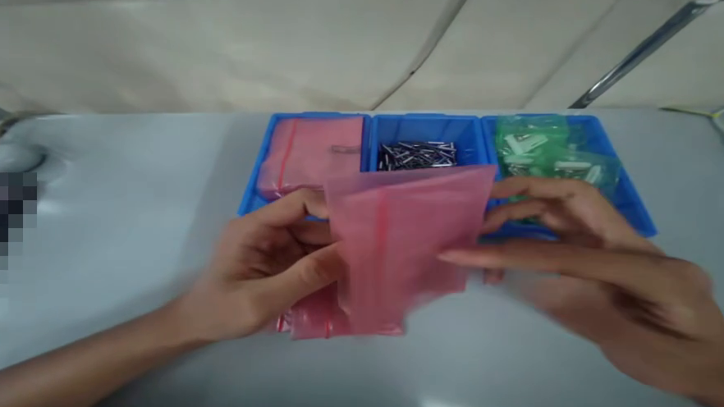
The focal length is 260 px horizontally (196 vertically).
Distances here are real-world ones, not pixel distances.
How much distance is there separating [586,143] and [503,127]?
0.247 feet

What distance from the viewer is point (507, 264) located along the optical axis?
0.123 m

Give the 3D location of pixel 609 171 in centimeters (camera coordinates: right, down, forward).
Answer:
(18.8, -3.2, 21.5)

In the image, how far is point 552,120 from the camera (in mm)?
241

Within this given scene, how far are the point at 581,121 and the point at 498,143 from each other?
0.086m

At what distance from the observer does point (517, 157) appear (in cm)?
23.1

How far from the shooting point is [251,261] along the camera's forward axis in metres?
0.128

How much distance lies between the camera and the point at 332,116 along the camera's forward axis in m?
0.247

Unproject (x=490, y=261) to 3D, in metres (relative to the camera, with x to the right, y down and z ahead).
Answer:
(0.059, 0.036, 0.125)

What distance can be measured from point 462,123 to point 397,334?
24.8 centimetres

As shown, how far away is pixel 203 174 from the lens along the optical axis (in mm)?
269

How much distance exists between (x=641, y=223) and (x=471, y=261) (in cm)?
15.8

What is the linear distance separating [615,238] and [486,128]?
0.152m

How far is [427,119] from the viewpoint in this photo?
0.249 metres

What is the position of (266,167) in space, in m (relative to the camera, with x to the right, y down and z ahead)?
(-0.080, -0.039, 0.209)

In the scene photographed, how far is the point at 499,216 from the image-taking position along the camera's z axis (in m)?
0.170

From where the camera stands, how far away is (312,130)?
0.237 meters
